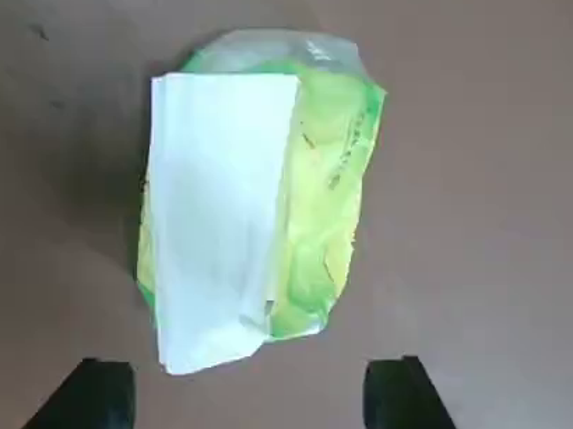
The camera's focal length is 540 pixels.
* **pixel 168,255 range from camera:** 23.7 centimeters
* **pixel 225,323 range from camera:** 24.3 centimeters
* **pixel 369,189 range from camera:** 31.5 centimeters
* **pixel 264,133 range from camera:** 22.4 centimeters
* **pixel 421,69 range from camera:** 29.5 centimeters
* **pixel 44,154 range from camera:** 24.4 centimeters
